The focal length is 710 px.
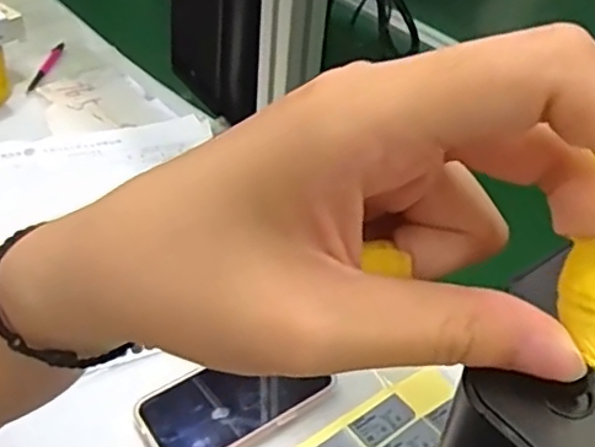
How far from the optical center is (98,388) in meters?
0.55

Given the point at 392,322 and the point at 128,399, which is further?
the point at 128,399

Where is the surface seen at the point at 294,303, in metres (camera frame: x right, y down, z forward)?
(-0.001, 0.016, 0.144)

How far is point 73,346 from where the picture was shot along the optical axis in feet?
0.74

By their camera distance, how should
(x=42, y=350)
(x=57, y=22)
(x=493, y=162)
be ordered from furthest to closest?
(x=57, y=22) → (x=42, y=350) → (x=493, y=162)

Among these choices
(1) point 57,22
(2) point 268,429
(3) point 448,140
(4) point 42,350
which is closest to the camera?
(3) point 448,140

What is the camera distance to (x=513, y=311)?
0.501 ft

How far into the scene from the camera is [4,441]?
521mm

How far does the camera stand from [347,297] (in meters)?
0.15

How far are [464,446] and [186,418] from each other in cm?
22.6

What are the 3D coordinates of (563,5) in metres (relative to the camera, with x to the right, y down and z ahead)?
(0.493, -0.405, 1.333)

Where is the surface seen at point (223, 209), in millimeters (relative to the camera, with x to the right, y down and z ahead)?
(-16, -3, 147)

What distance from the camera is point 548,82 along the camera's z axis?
0.402 feet

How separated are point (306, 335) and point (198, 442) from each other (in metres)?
0.40

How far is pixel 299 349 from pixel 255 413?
415 mm

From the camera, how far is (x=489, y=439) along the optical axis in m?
0.38

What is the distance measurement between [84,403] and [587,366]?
0.47 metres

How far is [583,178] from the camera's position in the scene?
147mm

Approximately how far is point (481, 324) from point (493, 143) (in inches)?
1.49

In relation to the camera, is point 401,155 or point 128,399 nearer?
point 401,155

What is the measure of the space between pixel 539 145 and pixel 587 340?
4.2cm

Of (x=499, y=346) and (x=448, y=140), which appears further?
(x=499, y=346)

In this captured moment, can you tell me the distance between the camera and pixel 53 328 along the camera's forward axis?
0.22m
